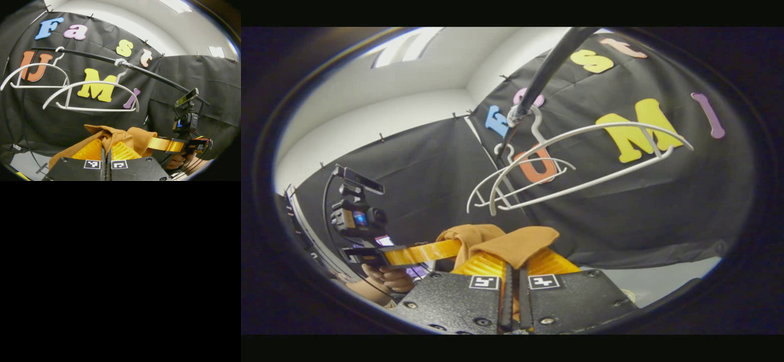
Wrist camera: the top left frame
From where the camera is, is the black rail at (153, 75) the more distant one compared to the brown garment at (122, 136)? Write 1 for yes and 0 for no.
1
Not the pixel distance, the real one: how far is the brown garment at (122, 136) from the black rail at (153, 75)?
21.8 cm
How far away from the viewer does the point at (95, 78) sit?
73.2 cm
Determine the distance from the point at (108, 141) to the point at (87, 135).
83.5 cm
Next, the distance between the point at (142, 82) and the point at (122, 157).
93.0 cm
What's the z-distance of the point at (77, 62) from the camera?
64.7 cm
